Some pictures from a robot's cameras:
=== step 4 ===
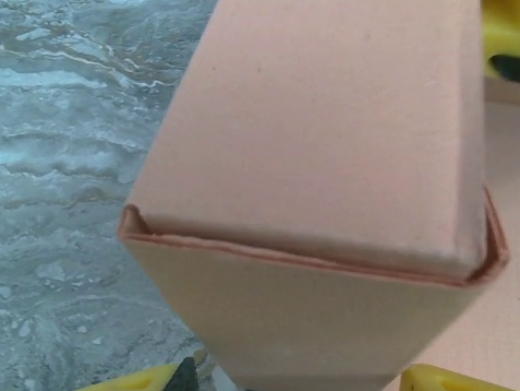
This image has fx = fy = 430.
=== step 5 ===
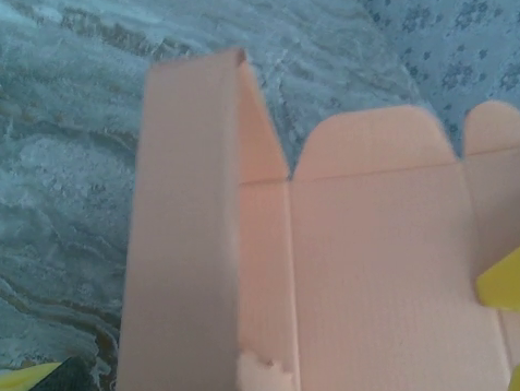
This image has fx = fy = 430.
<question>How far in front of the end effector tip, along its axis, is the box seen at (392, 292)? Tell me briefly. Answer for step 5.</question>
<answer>4.6 inches along the approach axis.</answer>
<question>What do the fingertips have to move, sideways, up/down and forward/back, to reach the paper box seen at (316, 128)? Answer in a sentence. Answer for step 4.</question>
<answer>I'd say 0.1 inches to the right, 2.4 inches up and 0.8 inches back.</answer>
